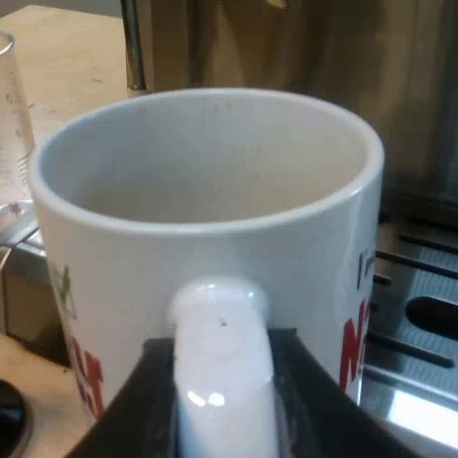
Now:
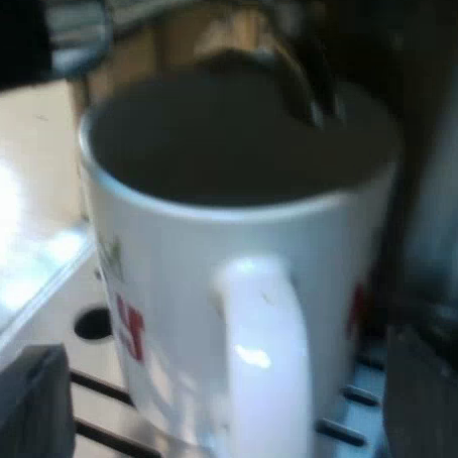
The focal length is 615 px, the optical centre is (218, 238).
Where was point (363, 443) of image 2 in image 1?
hidden
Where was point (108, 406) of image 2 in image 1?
hidden
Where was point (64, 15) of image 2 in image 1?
out of view
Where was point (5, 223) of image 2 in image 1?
hidden
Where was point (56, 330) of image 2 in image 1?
hidden
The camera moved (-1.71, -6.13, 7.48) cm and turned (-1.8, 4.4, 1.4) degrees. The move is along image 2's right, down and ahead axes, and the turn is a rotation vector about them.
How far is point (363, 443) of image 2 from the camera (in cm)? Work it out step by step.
Match in image 1: hidden, so can't triangulate
Depth ~ 19.2 cm
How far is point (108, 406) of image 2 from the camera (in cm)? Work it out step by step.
Match in image 1: hidden, so can't triangulate
Depth ~ 20.2 cm
